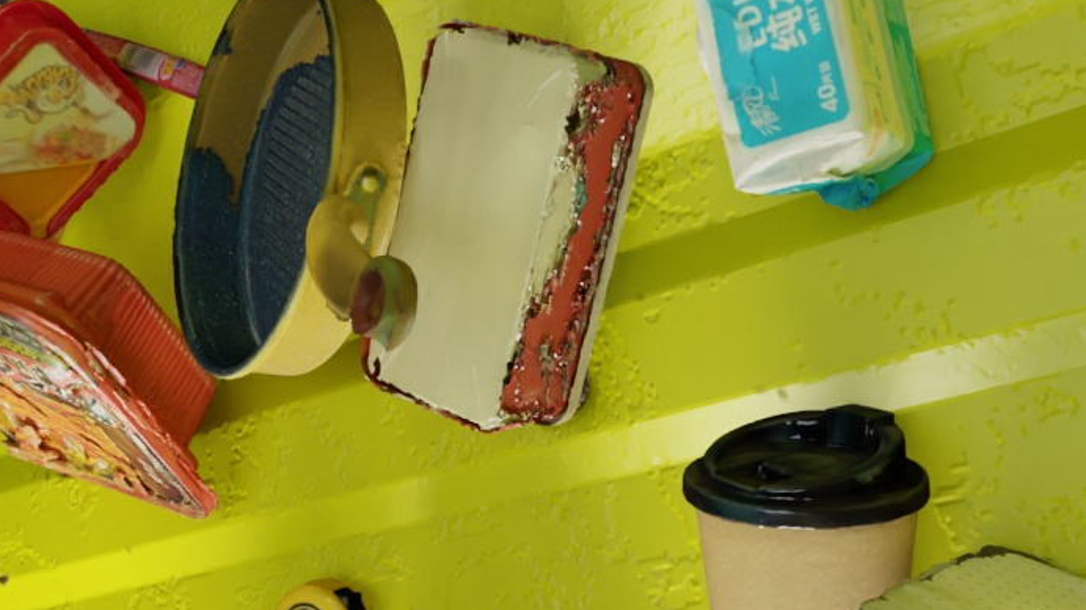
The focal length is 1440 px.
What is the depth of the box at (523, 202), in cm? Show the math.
Edges: (547, 40), (461, 424)
Real size ≈ 17.1 cm
Size in pixels = √((547 - 461)² + (424 - 40)²) = 394 px
Depth = focal length × real size / size in pixels = 1440 × 17.1 / 394 = 62.5 cm
